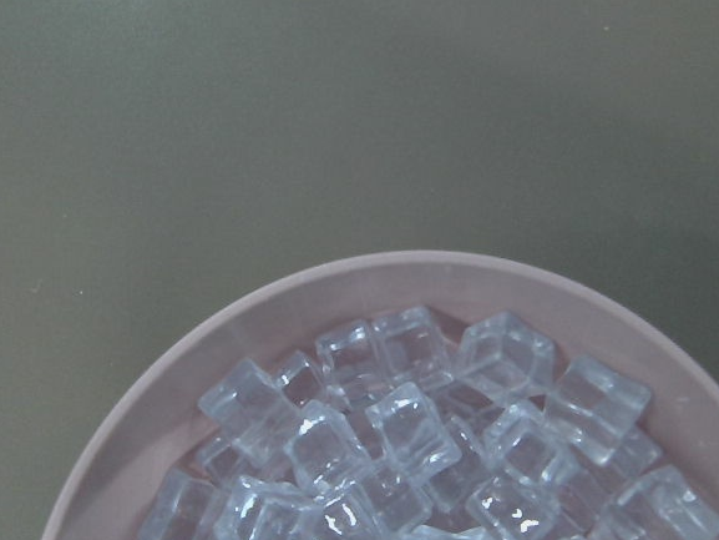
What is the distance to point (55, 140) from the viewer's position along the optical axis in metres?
0.264

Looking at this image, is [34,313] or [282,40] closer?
[34,313]

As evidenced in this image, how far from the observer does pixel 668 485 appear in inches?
7.10

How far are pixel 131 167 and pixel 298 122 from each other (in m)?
0.079

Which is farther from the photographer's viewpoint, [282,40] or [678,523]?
[282,40]

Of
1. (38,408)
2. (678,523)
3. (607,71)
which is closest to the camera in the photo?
(678,523)

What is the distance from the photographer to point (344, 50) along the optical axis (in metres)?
0.283

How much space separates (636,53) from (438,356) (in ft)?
0.664

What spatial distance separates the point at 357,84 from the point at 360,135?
0.086 feet

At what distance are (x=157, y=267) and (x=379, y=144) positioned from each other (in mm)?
116

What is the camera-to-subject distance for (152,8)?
0.926 feet

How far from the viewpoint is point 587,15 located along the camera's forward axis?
0.970 feet

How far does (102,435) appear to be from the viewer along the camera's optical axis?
0.144 metres

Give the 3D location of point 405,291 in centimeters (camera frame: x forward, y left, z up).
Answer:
(18.2, -1.4, -0.7)

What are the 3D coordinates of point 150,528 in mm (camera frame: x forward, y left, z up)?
(181, 66, -82)

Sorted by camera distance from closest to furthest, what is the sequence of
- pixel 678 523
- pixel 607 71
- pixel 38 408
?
pixel 678 523 < pixel 38 408 < pixel 607 71

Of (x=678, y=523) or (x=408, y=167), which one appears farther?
(x=408, y=167)

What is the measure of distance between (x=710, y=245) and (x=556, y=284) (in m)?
0.158

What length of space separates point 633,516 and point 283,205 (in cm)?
18.1

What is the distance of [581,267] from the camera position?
0.873 ft

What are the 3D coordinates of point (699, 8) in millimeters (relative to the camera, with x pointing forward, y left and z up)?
(301, -175, 135)

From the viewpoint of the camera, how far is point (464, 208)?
26.9cm

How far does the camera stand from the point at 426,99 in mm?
280
